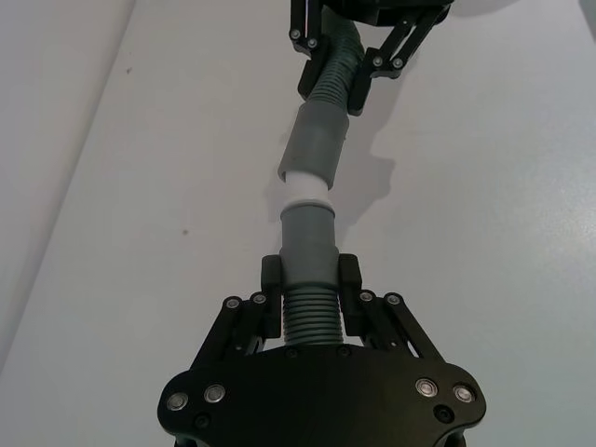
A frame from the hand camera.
**Question:** How far from the camera would you say the table near (503,186) is? Tell me briefly.
**Answer:** 302 millimetres or so.

**Question:** How far from the camera would you say point (54,298) is? Tell me briefly.
**Answer:** 348 millimetres or so.

**Question:** How far from the camera would you say point (500,379) is? Tell me briefly.
**Answer:** 229 millimetres or so.

